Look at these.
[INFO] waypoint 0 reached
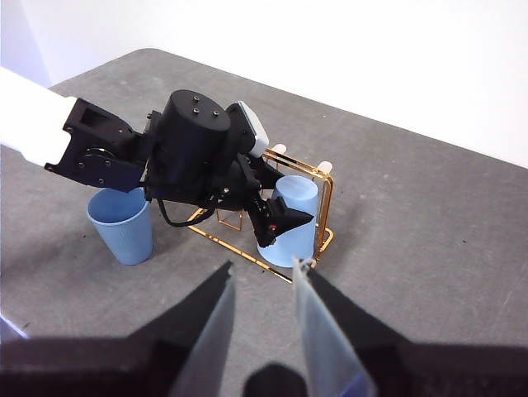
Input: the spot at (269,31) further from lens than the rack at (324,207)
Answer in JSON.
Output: {"result": true}
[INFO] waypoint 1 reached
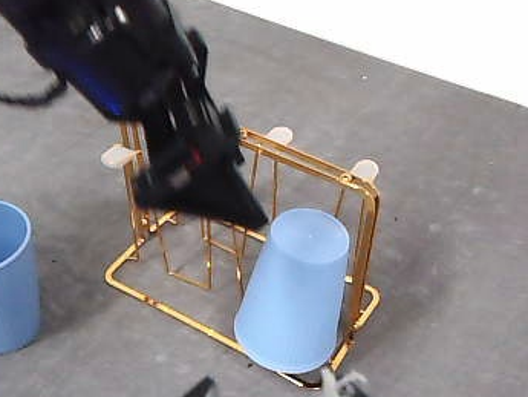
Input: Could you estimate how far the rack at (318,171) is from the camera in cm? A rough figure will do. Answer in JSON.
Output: {"result_cm": 48}
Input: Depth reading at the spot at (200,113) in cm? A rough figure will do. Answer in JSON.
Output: {"result_cm": 39}
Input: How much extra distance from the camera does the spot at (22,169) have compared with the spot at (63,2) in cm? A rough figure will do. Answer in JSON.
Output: {"result_cm": 40}
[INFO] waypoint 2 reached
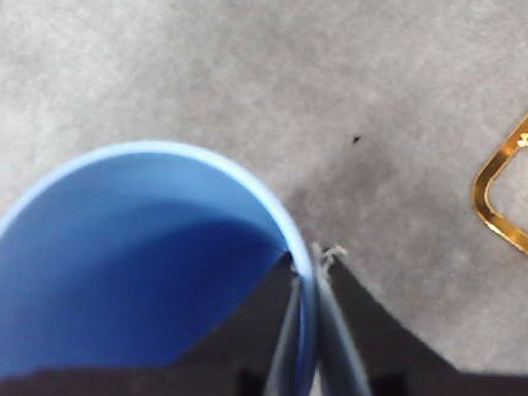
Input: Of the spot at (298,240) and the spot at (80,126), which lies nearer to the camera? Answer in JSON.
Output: {"result": "spot at (298,240)"}
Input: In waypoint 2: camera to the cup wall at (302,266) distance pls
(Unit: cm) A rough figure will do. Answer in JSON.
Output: {"result_cm": 12}
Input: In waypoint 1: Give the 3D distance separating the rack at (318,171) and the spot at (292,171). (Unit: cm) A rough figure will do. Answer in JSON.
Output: {"result_cm": 27}
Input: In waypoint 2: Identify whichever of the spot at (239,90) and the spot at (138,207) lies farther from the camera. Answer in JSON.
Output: {"result": "spot at (239,90)"}
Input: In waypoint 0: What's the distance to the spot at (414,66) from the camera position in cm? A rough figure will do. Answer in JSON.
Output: {"result_cm": 77}
